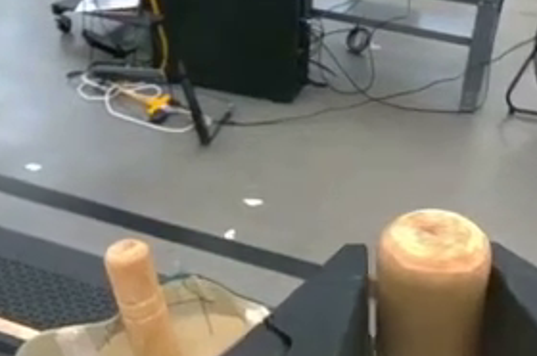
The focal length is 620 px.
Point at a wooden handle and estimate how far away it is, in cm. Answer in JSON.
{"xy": [127, 257], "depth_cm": 22.2}
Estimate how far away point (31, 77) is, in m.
2.520
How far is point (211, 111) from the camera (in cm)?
239.9
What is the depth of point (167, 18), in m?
2.384
